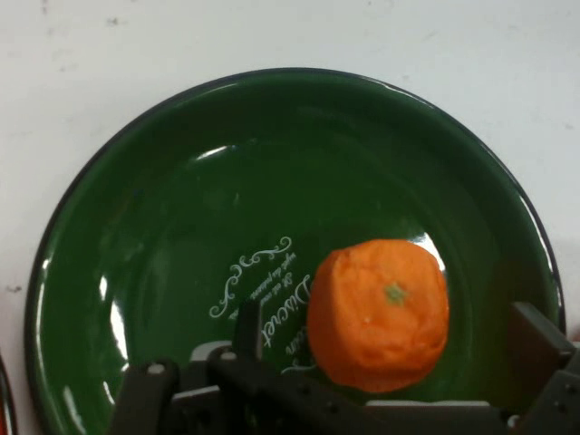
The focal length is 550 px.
Prompt: In this image, is the orange narrower than 0.036 m? Return JSON.
Response: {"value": false}

Prompt: The green plate or the orange: which one is nearer the camera? Return JSON.
Response: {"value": "orange"}

Prompt: What is the Euclidean distance between the orange at (381, 313) and the green plate at (182, 208) (metres)? Return JSON.
Response: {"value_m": 0.111}

